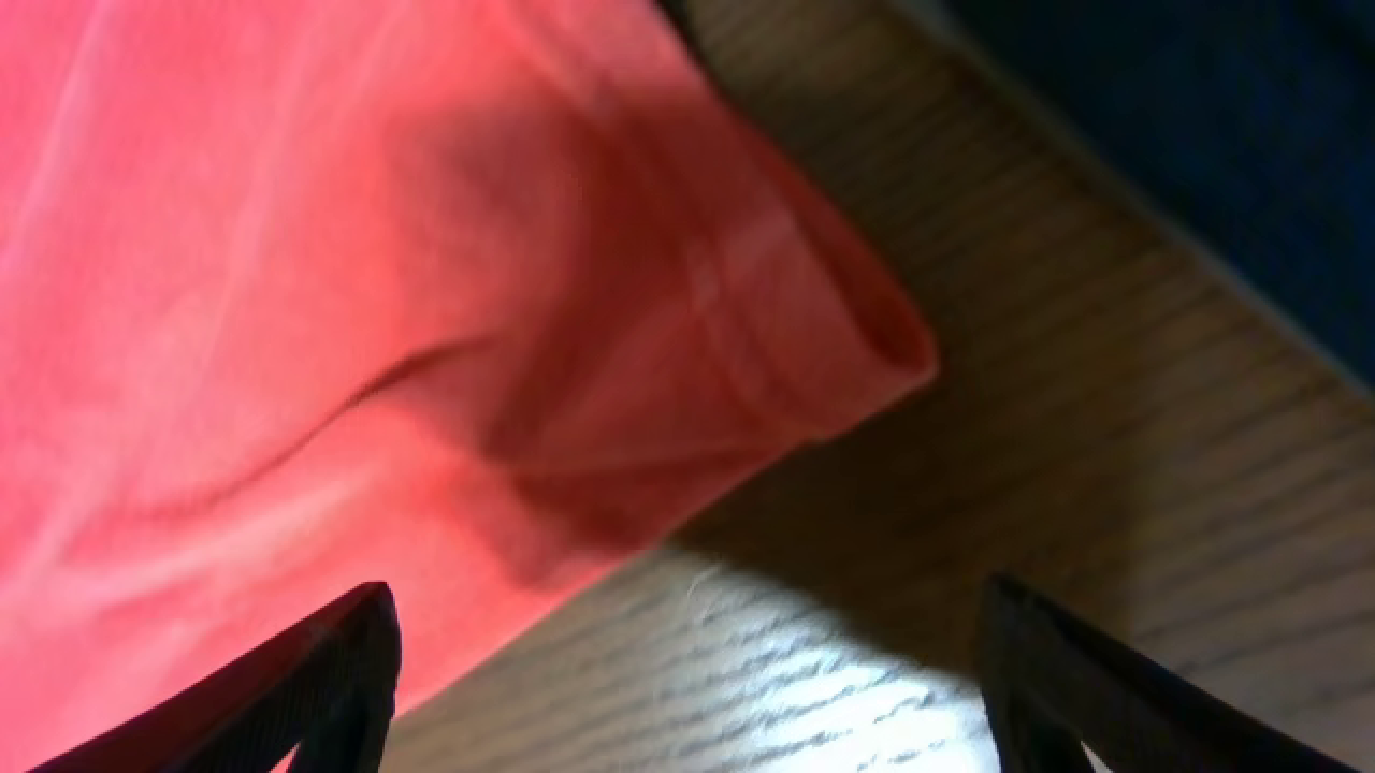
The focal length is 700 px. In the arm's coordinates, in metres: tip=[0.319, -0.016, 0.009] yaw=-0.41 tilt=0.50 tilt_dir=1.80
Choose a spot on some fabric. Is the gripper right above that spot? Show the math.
Fabric: at (441, 301)
Where the gripper would land: (721, 589)
Error right in the image ≈ -0.053 m
Error up in the image ≈ 0.048 m
Image right, in the arm's axes = (cos(yaw), sin(yaw)) = (cos(-0.41), sin(-0.41)) = (0.917, -0.399)
Image up, in the arm's axes = (-sin(yaw), cos(yaw)) = (0.399, 0.917)
Move = error right × image right + error up × image up = -0.053 × (0.917, -0.399) + 0.048 × (0.399, 0.917) = (-0.029, 0.065) m
Target = tip + move = (0.319, -0.016) + (-0.029, 0.065) = (0.290, 0.049) m
Distance to move = √((-0.029)² + 0.065²) = 0.071 m
Lined up (within 0.02 m)? 0.071 ≥ 0.02, so no
